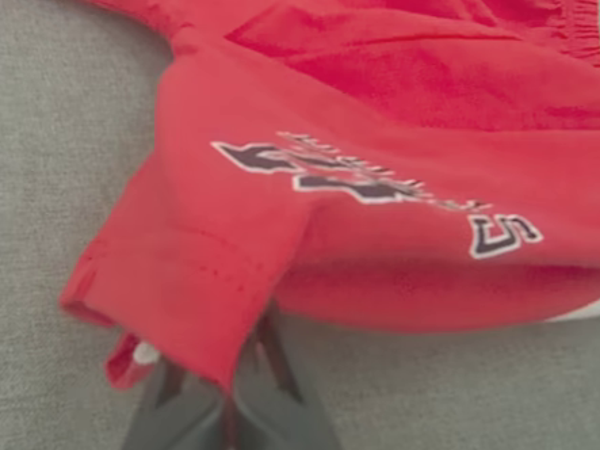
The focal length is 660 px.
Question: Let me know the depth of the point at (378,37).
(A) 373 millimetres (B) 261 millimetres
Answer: B

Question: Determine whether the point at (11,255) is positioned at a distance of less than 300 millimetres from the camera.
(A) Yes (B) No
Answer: A

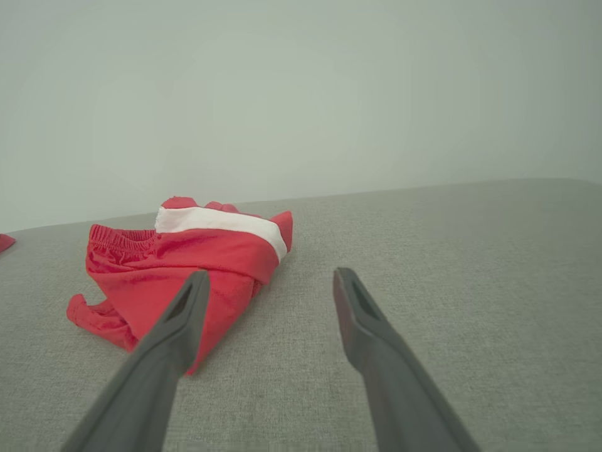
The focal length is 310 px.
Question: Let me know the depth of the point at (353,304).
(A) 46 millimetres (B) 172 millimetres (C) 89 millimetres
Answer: C

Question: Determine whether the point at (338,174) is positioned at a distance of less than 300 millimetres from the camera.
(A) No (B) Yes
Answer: A

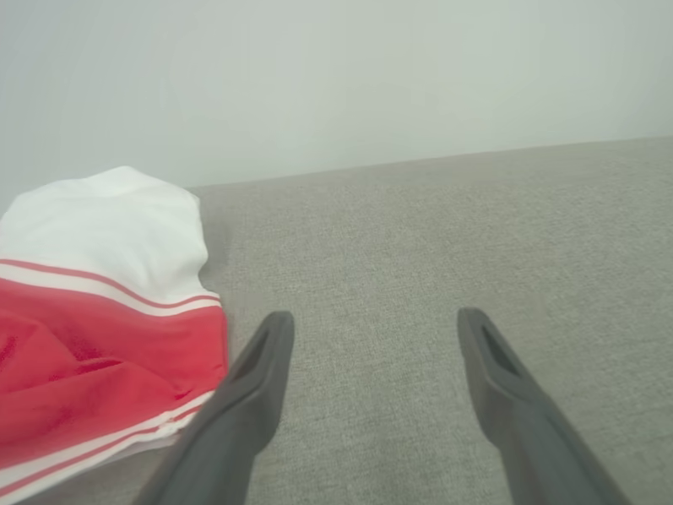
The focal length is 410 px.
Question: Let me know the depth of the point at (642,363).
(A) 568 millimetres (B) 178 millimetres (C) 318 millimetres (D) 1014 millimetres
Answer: B

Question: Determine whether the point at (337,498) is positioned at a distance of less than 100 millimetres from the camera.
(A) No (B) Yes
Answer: A

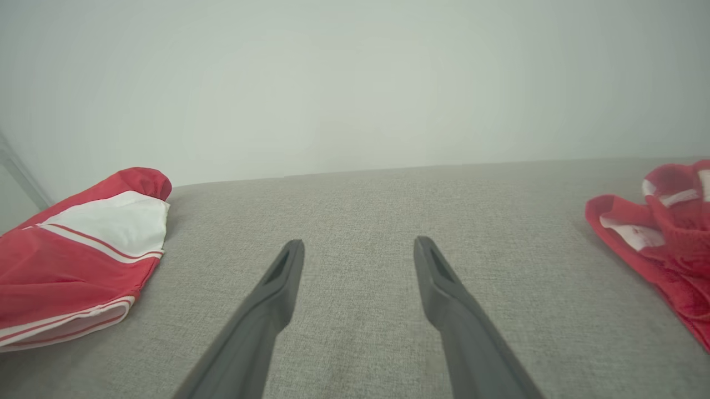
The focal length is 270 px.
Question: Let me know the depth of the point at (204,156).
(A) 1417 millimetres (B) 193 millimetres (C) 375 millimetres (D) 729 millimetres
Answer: D

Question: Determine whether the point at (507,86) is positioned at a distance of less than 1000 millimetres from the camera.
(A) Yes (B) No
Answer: A

